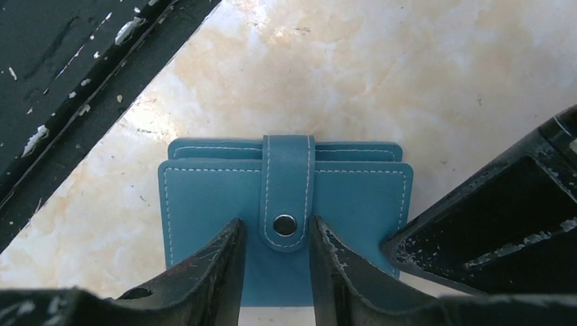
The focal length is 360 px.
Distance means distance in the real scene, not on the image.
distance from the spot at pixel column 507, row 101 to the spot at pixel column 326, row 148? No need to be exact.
I'd say 8 cm.
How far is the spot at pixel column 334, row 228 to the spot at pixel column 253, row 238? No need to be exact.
Roughly 3 cm in a straight line.
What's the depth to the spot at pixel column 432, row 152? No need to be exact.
Estimated at 16 cm.
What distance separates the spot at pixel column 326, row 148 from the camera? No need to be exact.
16 cm.
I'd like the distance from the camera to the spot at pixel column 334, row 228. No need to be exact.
Maybe 15 cm.
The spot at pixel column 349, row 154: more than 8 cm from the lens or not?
Yes
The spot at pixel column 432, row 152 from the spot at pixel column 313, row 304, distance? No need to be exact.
Roughly 9 cm in a straight line.
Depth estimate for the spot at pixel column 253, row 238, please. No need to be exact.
I'd say 15 cm.
